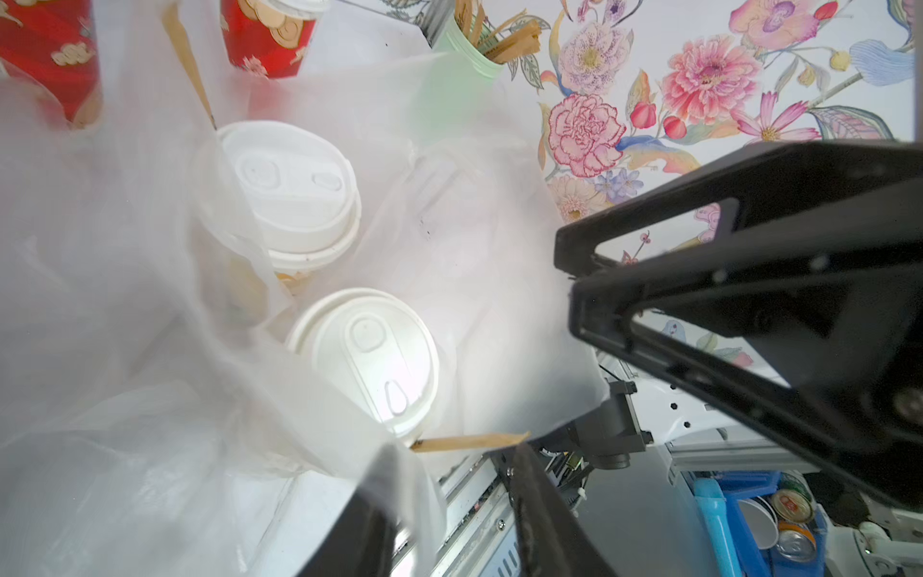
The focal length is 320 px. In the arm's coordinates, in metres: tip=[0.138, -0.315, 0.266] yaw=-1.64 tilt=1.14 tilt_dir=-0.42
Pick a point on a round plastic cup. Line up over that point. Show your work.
Round plastic cup: pixel (363, 339)
Spot straight below the gripper: (275, 482)
Error right in the picture ≈ -0.014 m (as if seen from straight overhead; perspective puts the point's pixel right of the landing spot)
Error up in the picture ≈ 0.051 m
Picture right, in the arm's axes = (cos(yaw), sin(yaw)) = (cos(-1.64), sin(-1.64)) = (-0.069, -0.998)
Picture up, in the arm's axes = (-sin(yaw), cos(yaw)) = (0.998, -0.069)
Move = error right × picture right + error up × picture up = -0.014 × (-0.069, -0.998) + 0.051 × (0.998, -0.069) = (0.052, 0.010) m
New position = tip + move = (0.138, -0.315) + (0.052, 0.010) = (0.190, -0.305) m
Length of the move = √(0.052² + 0.010²) = 0.053 m
Lined up to begin with (within 0.02 m)? 0.053 ≥ 0.02, so no
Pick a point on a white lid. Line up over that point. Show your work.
White lid: pixel (296, 177)
Spot straight below the gripper: (275, 482)
Error right in the picture ≈ -0.062 m (as if seen from straight overhead; perspective puts the point's pixel right of the landing spot)
Error up in the picture ≈ 0.124 m
Picture right, in the arm's axes = (cos(yaw), sin(yaw)) = (cos(-1.64), sin(-1.64)) = (-0.069, -0.998)
Picture up, in the arm's axes = (-sin(yaw), cos(yaw)) = (0.998, -0.069)
Move = error right × picture right + error up × picture up = -0.062 × (-0.069, -0.998) + 0.124 × (0.998, -0.069) = (0.128, 0.053) m
New position = tip + move = (0.138, -0.315) + (0.128, 0.053) = (0.266, -0.262) m
Length of the move = √(0.128² + 0.053²) = 0.139 m
Lined up to begin with (within 0.02 m)? 0.139 ≥ 0.02, so no
